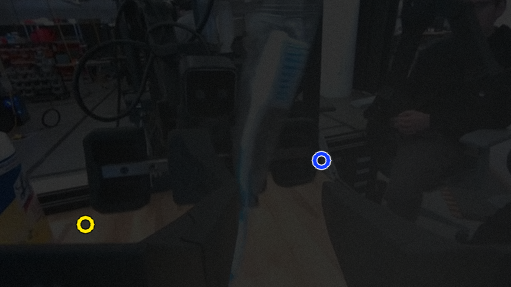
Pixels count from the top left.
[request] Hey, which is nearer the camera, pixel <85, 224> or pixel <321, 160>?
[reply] Pixel <85, 224> is in front.
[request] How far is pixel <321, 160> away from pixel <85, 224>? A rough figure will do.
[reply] 556 mm
